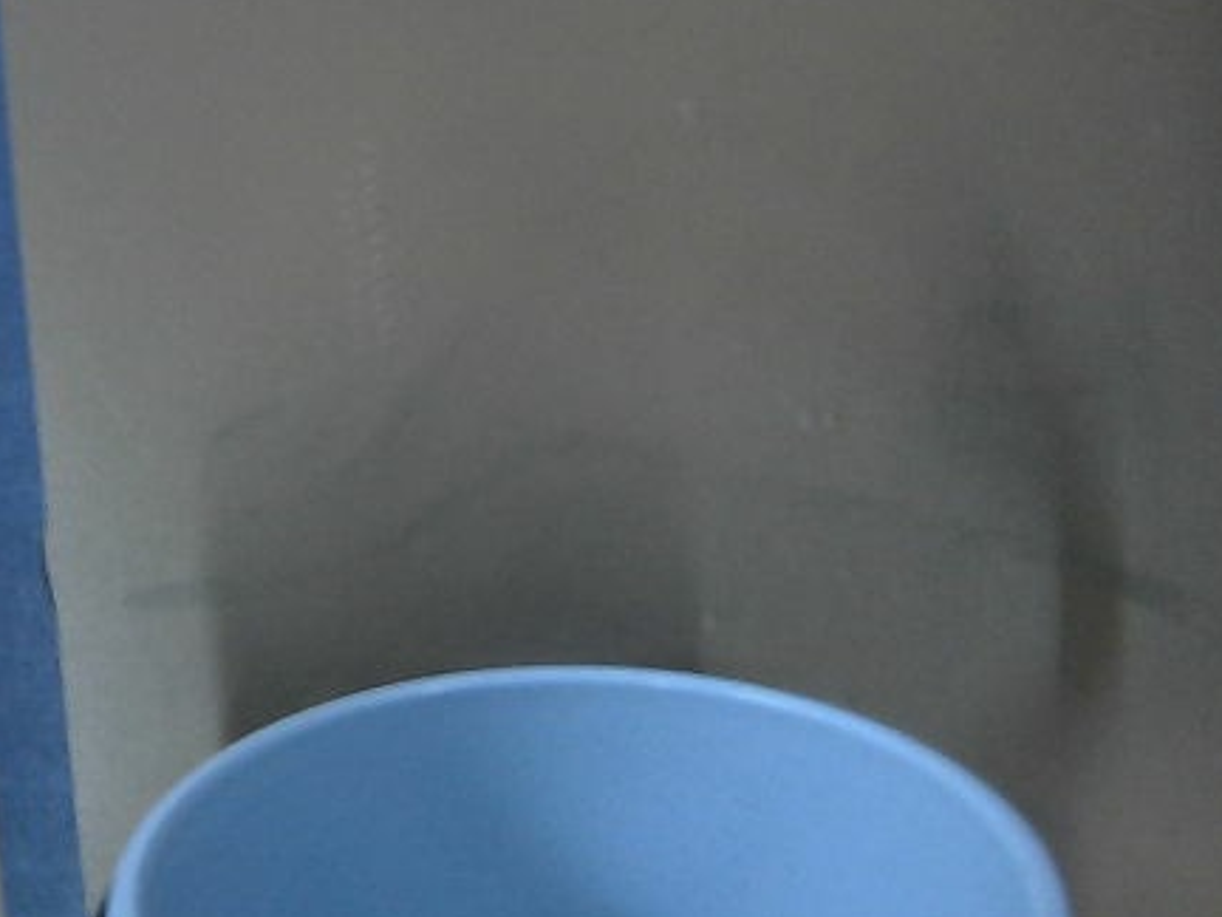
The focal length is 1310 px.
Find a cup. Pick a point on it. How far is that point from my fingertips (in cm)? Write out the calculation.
Where the fingertips would meet: pixel (547, 890), depth: about 16.0 cm
Cup: pixel (504, 878), depth: about 14.0 cm
Forward = object depth - fingertip depth = 14.0 - 16.0 = -2.0 cm
Right of the fingertips: about -0.6 cm
Down from the fingertips: about -0.9 cm
Total distance = sqrt(forward^2 + right^2 + down^2) = sqrt((-2.0)^2 + (-0.6)^2 + (-0.9)^2) = 2.3 cm
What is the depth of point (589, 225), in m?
0.147
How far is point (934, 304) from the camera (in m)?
0.148
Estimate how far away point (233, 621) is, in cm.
15.4
